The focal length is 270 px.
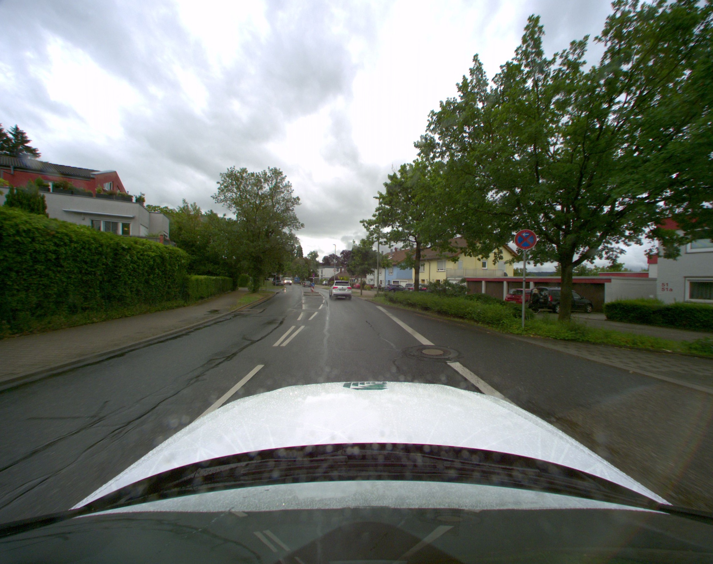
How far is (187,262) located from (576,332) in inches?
688

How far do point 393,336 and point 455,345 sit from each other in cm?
175

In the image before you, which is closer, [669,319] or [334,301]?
[669,319]

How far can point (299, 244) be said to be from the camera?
1209 inches

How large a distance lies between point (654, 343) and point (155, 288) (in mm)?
18332

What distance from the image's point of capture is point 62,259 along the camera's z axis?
776 centimetres

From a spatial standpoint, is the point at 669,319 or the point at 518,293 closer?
the point at 669,319

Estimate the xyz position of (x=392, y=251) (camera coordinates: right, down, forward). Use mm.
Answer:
(6781, -6319, 58750)

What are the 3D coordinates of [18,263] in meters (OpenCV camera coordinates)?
(-8.61, -0.42, 6.70)

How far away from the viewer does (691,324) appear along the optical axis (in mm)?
11486

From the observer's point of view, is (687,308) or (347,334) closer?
(347,334)

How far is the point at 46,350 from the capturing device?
5712 millimetres

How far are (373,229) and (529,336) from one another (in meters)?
15.3

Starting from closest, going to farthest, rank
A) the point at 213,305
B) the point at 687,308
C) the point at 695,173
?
1. the point at 695,173
2. the point at 687,308
3. the point at 213,305

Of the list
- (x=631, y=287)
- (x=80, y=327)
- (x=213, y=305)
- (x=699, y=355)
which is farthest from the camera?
(x=631, y=287)

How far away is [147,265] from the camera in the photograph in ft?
37.5

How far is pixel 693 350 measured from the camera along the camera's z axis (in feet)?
22.6

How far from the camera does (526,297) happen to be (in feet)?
63.8

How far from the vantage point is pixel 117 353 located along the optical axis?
599 cm

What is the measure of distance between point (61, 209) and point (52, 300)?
18.4 metres

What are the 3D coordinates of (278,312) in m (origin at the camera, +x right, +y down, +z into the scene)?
(-4.21, 1.61, 13.51)

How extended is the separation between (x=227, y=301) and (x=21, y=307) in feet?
40.7

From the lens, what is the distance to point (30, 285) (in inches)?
281
